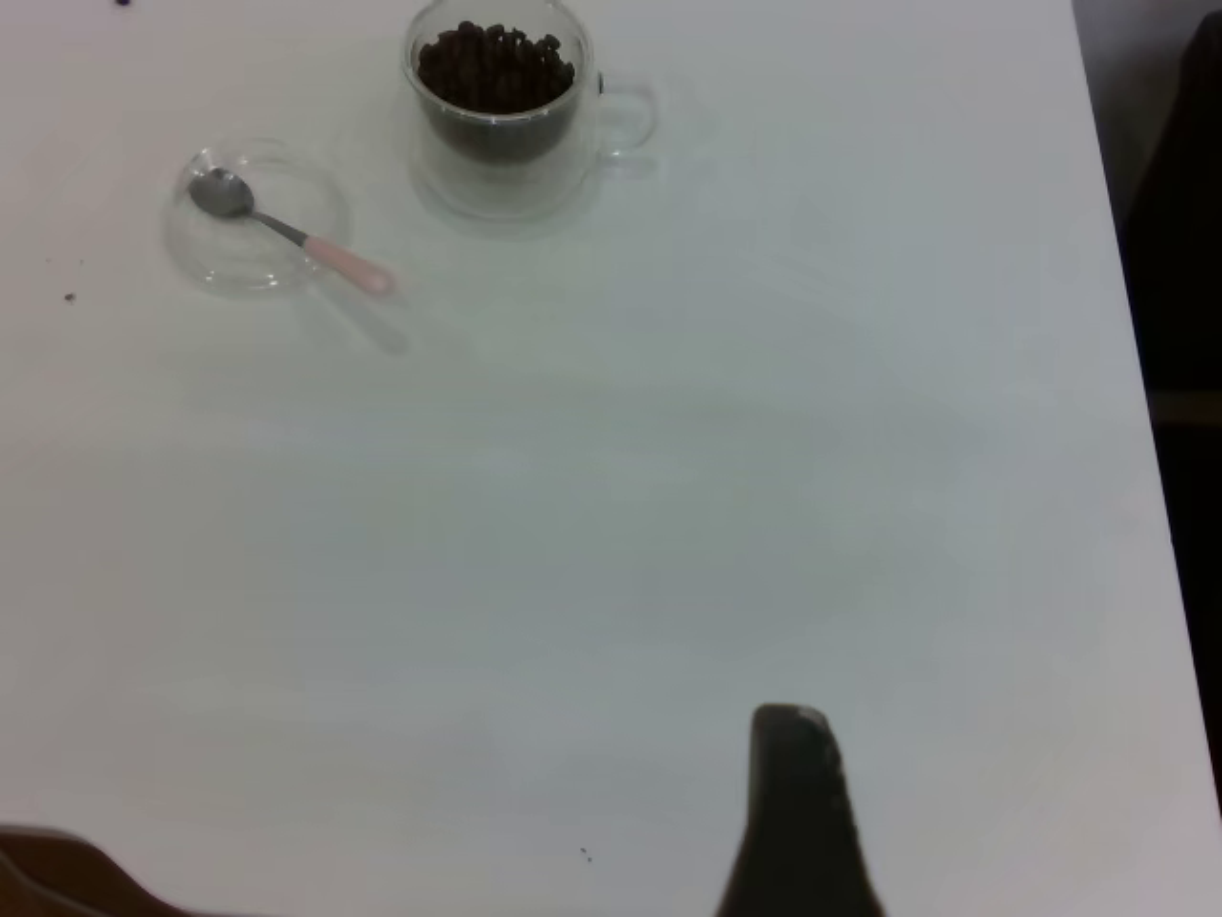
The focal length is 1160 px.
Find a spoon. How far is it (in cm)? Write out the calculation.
Location: (218, 191)
Edges: (195, 178), (387, 293)
Size in the image = sqrt((387 - 195)^2 + (293 - 178)^2) = 224 px
Physical size ≈ 11.1 cm
Depth = focal length * physical size / size in the image = 1160 * 11.1 / 224 = 57.5 cm
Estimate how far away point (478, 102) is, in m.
0.542
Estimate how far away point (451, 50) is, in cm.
54.7
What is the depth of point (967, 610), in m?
0.494
